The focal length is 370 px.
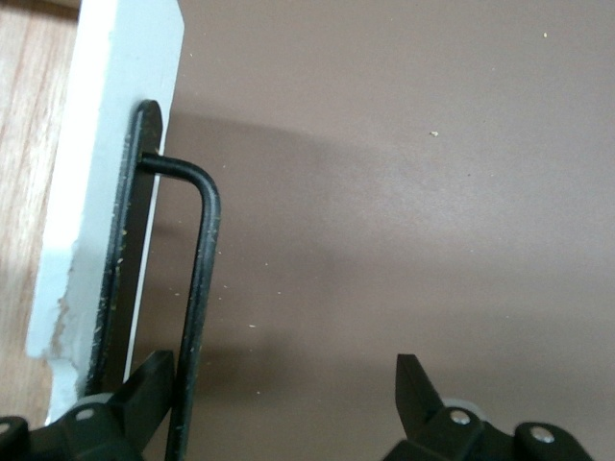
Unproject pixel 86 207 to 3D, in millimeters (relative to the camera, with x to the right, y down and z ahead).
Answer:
(-72, -9, 119)

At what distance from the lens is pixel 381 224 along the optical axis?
303 mm

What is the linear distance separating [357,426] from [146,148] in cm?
26.4

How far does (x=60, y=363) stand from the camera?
11.8 cm

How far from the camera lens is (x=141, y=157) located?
0.14 m

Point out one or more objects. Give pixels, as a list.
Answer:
- black wire handle (198, 288)

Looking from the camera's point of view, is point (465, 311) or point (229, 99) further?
point (465, 311)

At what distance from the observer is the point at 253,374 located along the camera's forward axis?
0.29m

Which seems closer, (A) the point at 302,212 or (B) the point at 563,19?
(A) the point at 302,212

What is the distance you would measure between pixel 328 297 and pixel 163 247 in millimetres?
133

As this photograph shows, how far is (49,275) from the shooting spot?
0.12 metres

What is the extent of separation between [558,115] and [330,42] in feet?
0.68

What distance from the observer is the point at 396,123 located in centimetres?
30.5

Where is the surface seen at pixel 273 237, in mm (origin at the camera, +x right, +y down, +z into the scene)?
(-29, 2, 293)

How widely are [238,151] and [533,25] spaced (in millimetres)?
276

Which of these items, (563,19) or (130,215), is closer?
(130,215)

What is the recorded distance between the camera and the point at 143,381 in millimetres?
125

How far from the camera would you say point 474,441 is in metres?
0.10
